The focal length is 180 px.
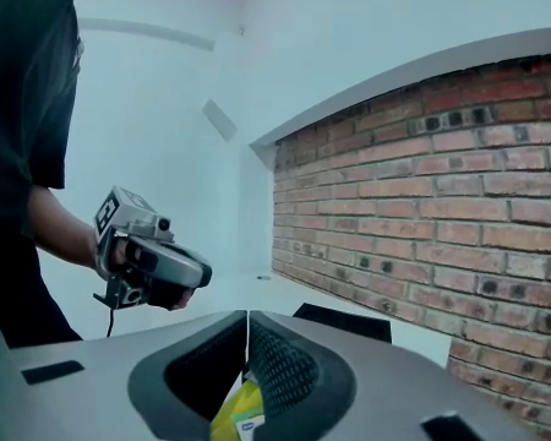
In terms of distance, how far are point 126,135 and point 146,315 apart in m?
0.834

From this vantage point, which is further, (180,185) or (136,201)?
(180,185)

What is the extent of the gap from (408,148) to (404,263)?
13.11 inches

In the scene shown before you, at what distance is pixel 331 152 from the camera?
0.703 metres

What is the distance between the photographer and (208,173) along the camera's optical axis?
0.931 metres

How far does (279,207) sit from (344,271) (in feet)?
1.497

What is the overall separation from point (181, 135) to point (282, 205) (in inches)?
25.43

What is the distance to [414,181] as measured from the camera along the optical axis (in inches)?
18.50

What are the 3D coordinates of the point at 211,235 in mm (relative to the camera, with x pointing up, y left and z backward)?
(-82, 341, -940)

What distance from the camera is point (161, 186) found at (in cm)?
79.9

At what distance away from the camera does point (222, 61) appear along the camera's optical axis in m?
0.881

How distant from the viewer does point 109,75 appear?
59.5 centimetres

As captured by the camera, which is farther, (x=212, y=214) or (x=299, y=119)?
(x=212, y=214)

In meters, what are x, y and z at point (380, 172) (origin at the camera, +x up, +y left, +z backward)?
(0.153, -0.336, -0.553)

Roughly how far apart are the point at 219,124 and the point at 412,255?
1.028 meters

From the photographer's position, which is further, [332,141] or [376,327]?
[332,141]

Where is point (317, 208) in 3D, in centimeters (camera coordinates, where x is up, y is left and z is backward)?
(4.8, -17.4, -75.9)

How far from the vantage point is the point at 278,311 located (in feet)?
1.776

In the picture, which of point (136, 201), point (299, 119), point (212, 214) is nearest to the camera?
point (136, 201)

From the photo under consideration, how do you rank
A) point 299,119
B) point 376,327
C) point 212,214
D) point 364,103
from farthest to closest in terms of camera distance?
1. point 212,214
2. point 299,119
3. point 364,103
4. point 376,327

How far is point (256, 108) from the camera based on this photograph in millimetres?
842

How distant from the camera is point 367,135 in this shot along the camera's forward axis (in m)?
0.579

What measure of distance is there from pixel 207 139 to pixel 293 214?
620 mm
